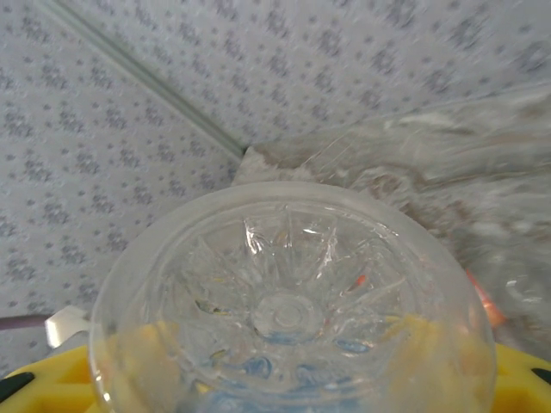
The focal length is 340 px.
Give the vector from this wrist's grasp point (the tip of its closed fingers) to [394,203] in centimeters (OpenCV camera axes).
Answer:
(17.2, -4.0, 40.0)

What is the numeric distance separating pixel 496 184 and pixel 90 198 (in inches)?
28.00

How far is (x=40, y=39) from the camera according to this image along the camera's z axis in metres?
0.631

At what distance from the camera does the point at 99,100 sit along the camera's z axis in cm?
70.0

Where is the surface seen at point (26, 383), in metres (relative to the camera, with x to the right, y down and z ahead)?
(-0.045, 0.032, 0.060)

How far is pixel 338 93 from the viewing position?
604 mm

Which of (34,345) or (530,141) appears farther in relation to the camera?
(34,345)

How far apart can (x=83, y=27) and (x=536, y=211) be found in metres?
0.823

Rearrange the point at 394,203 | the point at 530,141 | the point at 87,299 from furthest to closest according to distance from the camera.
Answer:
the point at 87,299
the point at 394,203
the point at 530,141

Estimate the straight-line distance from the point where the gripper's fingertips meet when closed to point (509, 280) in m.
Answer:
0.356

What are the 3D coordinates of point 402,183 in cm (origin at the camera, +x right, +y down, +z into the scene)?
(18.8, -3.5, 50.1)

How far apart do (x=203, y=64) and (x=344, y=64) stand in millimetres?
293

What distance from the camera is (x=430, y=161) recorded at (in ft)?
1.595

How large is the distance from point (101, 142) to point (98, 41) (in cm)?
20.6

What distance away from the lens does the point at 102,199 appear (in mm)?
704

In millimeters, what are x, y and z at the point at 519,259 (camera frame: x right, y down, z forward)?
(258, 56, 353)

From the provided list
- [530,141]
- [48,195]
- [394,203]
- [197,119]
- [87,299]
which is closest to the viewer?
[530,141]

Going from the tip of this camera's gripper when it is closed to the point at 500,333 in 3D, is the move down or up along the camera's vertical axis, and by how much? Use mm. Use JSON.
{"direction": "down", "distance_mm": 92}

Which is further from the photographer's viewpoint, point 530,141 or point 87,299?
point 87,299

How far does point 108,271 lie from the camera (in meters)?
0.712

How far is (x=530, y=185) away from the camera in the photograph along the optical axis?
1.250 feet

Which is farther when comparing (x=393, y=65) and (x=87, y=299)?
(x=87, y=299)

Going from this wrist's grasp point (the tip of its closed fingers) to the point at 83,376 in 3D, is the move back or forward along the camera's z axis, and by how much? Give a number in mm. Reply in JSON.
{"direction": "back", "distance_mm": 27}

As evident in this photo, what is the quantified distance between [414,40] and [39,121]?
66.5cm

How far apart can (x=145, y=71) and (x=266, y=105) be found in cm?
28.6

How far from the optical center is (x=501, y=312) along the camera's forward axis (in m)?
0.341

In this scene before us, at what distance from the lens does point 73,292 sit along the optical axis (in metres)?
0.668
